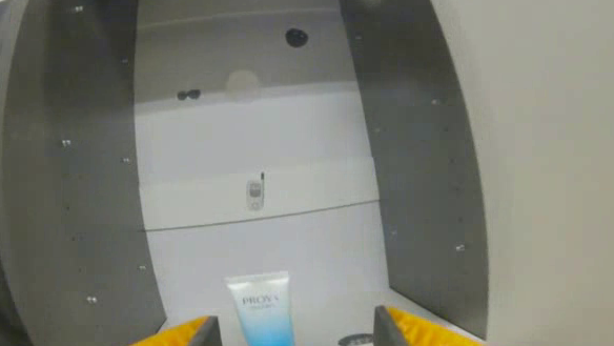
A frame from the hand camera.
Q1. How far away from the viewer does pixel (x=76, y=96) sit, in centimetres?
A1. about 28.8 cm

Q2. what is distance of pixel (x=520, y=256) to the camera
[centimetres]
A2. about 21.3 cm

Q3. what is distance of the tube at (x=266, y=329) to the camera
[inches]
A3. about 10.3 in

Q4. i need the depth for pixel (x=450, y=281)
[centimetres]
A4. about 34.3 cm

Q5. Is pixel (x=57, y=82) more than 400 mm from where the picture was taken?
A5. no

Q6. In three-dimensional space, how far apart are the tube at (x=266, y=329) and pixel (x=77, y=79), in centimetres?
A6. about 34.4 cm

